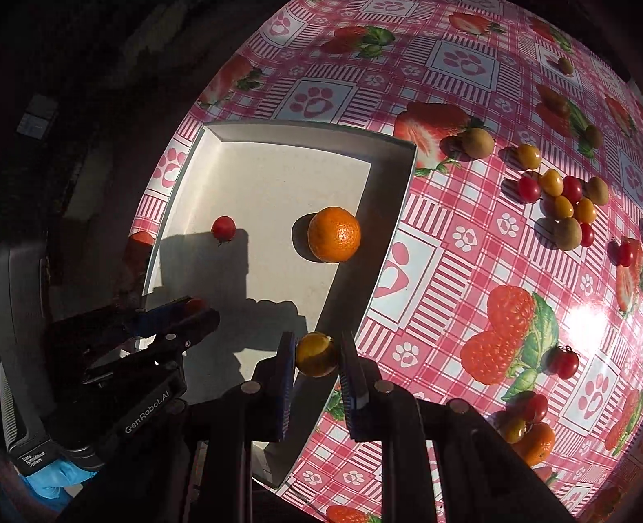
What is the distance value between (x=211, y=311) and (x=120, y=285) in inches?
6.98

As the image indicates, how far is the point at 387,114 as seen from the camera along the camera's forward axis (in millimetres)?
194

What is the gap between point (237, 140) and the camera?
0.236 meters

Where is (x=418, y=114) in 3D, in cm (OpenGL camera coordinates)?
(8.7, 13.3, -18.5)

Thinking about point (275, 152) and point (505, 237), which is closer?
point (505, 237)

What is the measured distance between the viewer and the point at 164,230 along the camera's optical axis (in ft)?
0.717

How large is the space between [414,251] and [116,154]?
1830mm

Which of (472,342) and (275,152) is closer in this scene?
(472,342)

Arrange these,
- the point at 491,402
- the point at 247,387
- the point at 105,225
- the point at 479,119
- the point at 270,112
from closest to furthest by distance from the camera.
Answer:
the point at 247,387
the point at 491,402
the point at 479,119
the point at 270,112
the point at 105,225

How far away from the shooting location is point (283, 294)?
19.8cm

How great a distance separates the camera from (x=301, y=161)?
0.210m

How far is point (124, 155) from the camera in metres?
1.119

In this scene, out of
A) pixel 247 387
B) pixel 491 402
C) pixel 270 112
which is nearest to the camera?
pixel 247 387

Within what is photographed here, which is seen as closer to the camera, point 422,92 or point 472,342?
point 472,342

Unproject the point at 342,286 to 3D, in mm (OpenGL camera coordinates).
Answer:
(15, -18, -185)

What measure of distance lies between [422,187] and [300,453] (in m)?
0.226

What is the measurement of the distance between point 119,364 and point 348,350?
12.2cm

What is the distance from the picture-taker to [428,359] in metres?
0.160

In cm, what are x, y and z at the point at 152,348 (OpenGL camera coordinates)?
(-9.6, -4.8, -11.2)

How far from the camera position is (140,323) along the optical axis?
140 mm

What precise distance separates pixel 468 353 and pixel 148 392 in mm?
199

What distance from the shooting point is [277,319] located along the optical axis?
7.77 inches

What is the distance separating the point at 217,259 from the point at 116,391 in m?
0.160
